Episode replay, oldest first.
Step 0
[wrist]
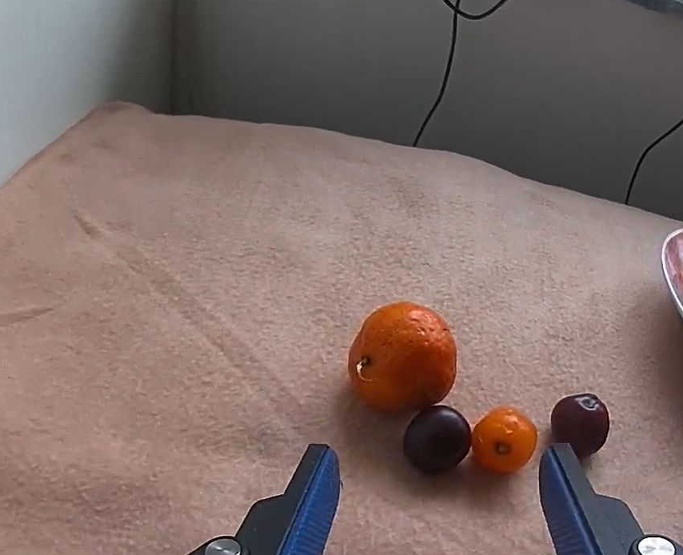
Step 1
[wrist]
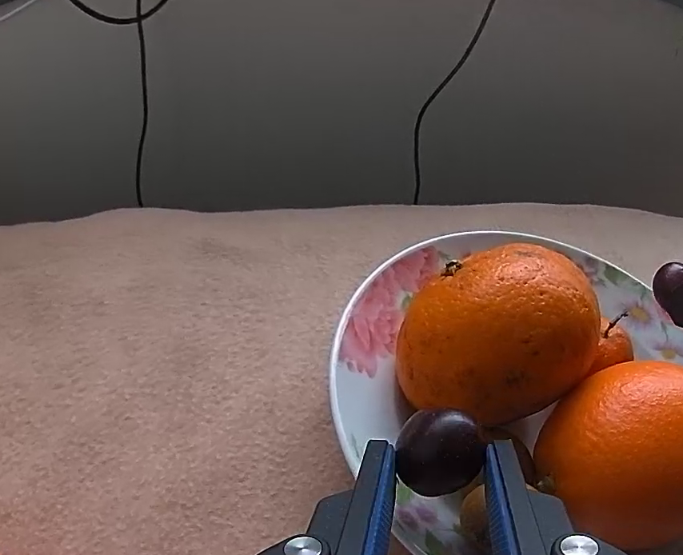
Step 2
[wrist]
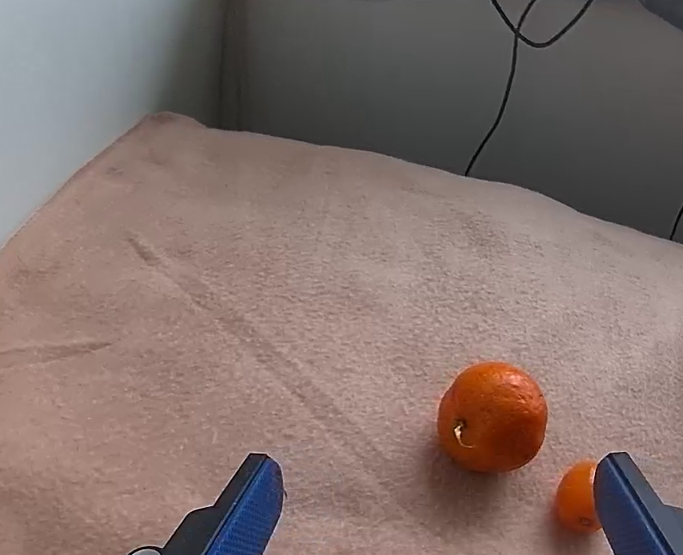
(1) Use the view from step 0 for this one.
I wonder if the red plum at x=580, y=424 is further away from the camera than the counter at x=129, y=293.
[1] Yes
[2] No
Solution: [2]
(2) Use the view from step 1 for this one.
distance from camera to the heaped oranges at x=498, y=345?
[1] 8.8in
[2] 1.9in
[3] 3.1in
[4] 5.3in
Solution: [4]
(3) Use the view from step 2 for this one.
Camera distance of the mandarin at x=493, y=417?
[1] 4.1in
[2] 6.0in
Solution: [2]
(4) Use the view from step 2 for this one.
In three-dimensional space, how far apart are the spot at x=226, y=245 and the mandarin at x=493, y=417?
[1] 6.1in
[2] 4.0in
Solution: [1]
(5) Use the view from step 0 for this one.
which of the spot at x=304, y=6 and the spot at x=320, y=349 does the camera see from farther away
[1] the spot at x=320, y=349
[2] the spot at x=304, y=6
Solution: [2]
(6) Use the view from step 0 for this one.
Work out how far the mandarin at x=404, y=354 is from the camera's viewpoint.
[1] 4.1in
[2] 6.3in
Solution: [2]
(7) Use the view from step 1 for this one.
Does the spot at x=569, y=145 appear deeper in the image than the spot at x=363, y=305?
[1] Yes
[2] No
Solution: [1]
